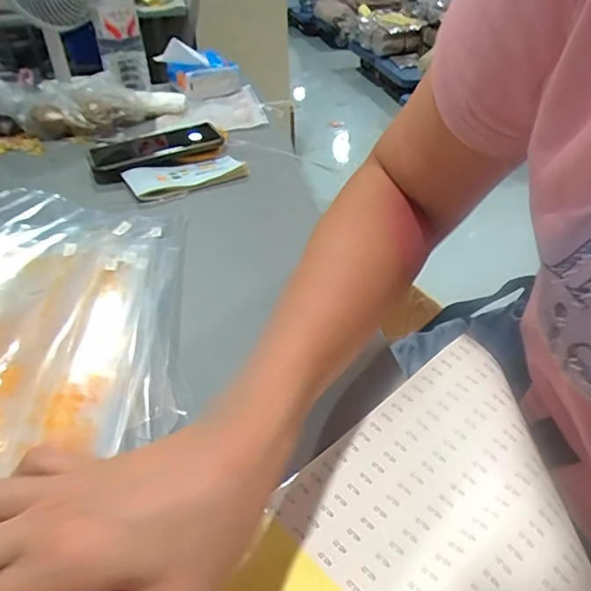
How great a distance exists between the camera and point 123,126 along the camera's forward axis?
79.0cm

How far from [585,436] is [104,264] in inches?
15.48

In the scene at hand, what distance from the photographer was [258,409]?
0.234 metres

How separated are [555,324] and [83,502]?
8.73 inches

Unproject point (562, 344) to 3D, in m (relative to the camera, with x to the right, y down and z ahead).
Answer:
(0.126, 0.023, 0.244)

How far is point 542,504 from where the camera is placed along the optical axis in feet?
0.884

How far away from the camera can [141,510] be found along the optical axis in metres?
0.199

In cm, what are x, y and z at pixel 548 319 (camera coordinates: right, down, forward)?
(12.4, 1.2, 25.4)

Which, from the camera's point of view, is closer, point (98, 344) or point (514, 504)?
point (514, 504)

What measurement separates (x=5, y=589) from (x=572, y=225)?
0.894 ft

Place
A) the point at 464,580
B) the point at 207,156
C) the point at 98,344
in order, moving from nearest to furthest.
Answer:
the point at 464,580
the point at 98,344
the point at 207,156

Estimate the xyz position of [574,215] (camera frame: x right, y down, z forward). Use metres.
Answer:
(0.122, -0.035, 0.227)

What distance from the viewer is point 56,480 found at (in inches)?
8.94

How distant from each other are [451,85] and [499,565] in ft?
0.785

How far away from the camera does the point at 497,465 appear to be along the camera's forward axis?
0.948ft

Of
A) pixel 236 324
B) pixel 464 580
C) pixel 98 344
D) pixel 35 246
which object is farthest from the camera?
pixel 35 246

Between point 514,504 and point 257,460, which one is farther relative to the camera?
point 514,504

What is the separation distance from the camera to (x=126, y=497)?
204mm

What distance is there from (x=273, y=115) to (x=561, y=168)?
64.6 cm

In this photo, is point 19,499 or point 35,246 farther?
point 35,246

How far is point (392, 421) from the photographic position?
1.054ft

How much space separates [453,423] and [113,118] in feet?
2.214

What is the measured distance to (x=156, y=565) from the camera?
0.630ft
